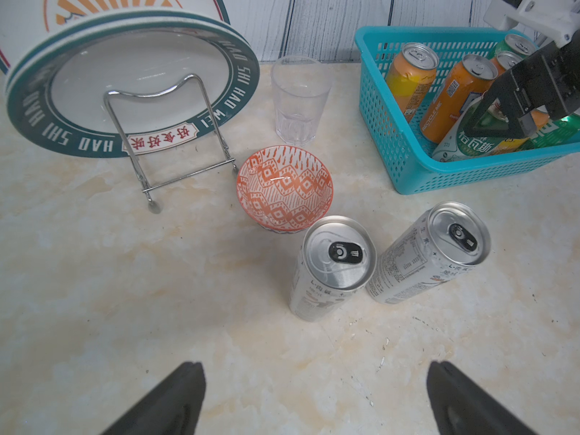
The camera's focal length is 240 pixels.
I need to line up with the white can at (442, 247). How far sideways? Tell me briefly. From here, 0.102 m right.
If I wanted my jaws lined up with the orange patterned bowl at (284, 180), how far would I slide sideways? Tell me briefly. 0.033 m left, more or less.
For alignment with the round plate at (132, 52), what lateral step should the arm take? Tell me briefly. 0.130 m left, approximately.
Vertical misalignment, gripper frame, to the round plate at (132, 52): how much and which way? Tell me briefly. Should be 0.117 m up.
